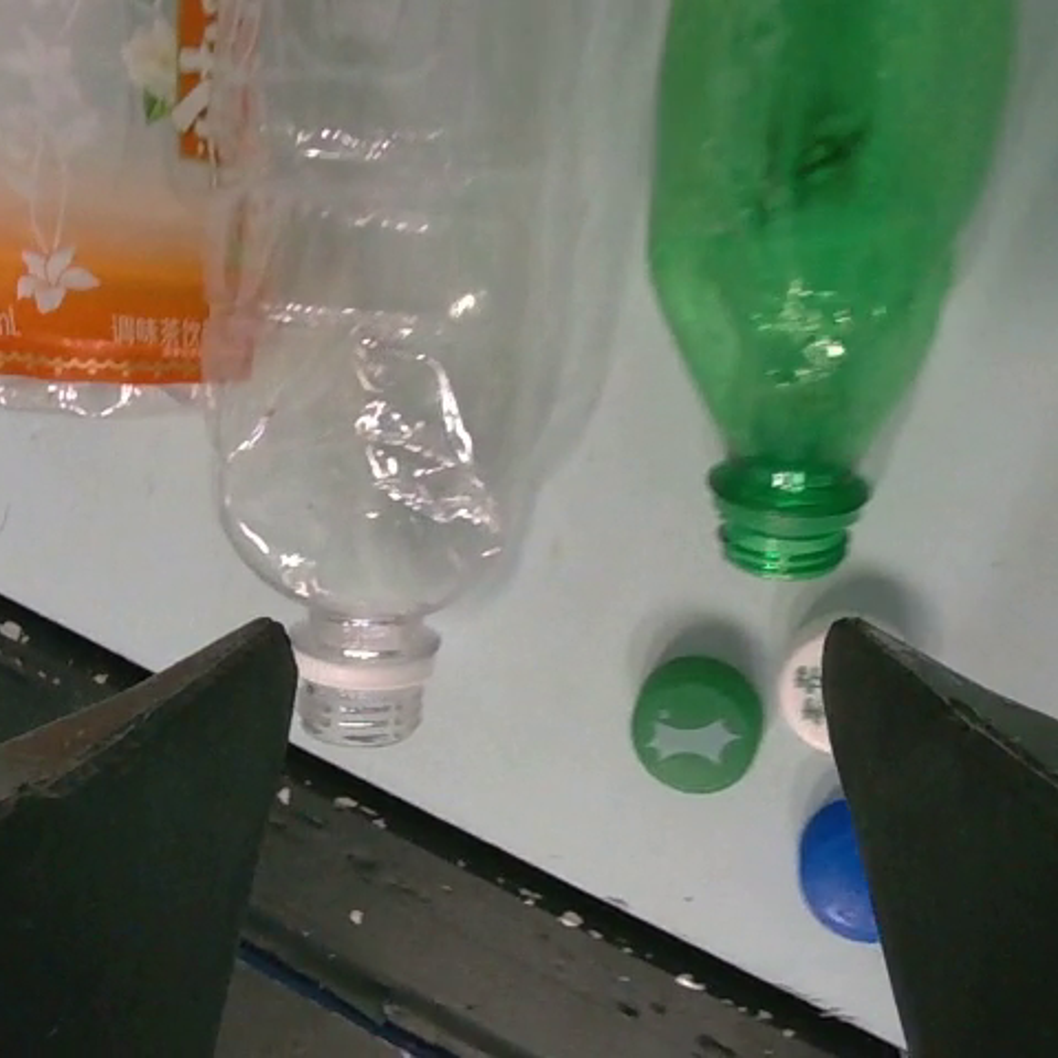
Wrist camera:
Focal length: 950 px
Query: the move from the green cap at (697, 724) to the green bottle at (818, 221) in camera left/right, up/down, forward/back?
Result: right 1.4 cm, then up 9.6 cm, then back 5.0 cm
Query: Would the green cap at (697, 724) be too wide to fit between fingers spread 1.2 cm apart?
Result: yes
